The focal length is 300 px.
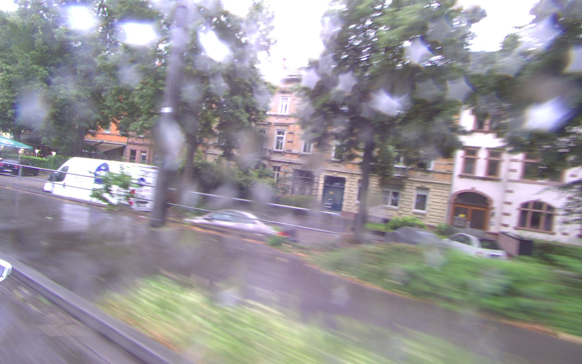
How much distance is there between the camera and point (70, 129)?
19284 millimetres

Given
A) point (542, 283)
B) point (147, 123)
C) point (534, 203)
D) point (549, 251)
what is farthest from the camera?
point (534, 203)

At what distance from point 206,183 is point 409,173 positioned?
1779cm

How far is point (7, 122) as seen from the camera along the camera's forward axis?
1901 cm

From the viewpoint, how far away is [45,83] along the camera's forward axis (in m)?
20.6

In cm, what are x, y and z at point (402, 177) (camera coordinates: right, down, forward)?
(945, -107, 2558)

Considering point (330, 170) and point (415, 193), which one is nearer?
point (415, 193)

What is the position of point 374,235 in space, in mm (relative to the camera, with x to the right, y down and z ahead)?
(5576, 2933, 20315)

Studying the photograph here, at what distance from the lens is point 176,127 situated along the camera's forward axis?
7.26 meters

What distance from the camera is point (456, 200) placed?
25.3 meters

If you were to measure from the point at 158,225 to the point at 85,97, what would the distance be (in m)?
16.8

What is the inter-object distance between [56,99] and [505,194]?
107 feet

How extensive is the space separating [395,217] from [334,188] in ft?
23.6

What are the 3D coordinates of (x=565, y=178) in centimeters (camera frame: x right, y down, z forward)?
(2029, -86, 2218)

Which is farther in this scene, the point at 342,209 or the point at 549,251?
the point at 342,209

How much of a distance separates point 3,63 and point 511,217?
36.9 metres

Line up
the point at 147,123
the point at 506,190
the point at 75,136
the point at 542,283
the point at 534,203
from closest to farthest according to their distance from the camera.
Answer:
the point at 542,283
the point at 147,123
the point at 75,136
the point at 506,190
the point at 534,203

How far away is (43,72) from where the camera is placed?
17.5 meters

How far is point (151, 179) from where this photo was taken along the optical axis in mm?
12564

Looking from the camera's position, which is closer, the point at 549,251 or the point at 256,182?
the point at 549,251

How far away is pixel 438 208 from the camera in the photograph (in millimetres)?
25602

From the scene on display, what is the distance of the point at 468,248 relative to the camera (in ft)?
45.3

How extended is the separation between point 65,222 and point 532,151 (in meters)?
17.6
